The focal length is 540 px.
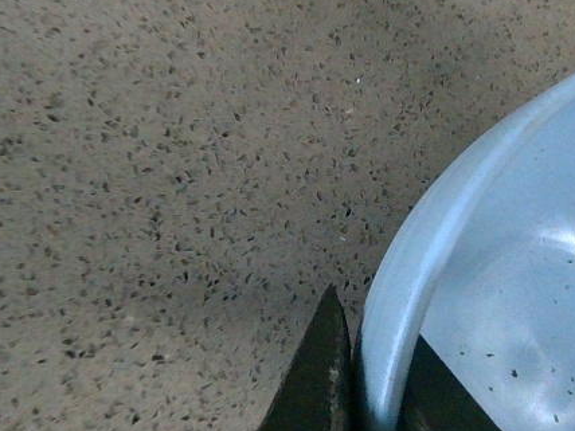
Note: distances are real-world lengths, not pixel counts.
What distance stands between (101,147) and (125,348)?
2.20 inches

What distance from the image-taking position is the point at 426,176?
179mm

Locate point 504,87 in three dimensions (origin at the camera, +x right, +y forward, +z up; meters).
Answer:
(0.080, 0.194, 0.047)

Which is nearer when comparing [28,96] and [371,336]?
[371,336]

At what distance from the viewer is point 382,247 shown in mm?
171

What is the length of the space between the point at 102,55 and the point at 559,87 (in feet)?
0.413

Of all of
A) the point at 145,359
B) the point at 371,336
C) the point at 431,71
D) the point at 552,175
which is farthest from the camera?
the point at 431,71

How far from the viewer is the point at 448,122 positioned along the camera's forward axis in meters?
0.185

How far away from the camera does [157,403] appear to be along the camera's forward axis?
0.478 ft

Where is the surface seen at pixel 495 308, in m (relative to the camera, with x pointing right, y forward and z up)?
(0.054, 0.138, -0.024)

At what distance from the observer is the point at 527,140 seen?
0.075 meters

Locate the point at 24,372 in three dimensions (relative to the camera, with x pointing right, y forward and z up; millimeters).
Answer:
(-66, 138, -40)

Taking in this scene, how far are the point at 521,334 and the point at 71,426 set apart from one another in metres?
0.118

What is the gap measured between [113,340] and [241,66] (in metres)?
0.089

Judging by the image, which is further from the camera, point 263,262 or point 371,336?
point 263,262

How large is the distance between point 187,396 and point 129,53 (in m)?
0.100

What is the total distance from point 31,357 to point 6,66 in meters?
0.079

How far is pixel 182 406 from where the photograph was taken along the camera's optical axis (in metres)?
0.147

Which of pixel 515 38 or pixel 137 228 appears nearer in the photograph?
pixel 137 228

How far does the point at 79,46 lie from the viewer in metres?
0.154

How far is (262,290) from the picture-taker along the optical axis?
0.158 m

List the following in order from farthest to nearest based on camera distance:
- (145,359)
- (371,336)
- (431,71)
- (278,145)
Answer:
1. (431,71)
2. (278,145)
3. (145,359)
4. (371,336)

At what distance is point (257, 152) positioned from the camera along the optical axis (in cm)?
16.4
